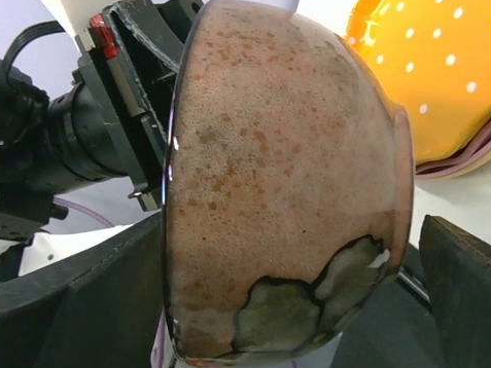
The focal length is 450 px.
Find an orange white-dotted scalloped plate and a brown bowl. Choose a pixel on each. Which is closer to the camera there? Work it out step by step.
Orange white-dotted scalloped plate: pixel (442, 19), depth ≈ 33.5 cm
Brown bowl: pixel (289, 167), depth ≈ 10.8 cm
Depths: 10.8 < 33.5
Answer: brown bowl
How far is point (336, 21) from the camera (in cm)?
58.3
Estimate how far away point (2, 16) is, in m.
0.57
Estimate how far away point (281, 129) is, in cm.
10.8
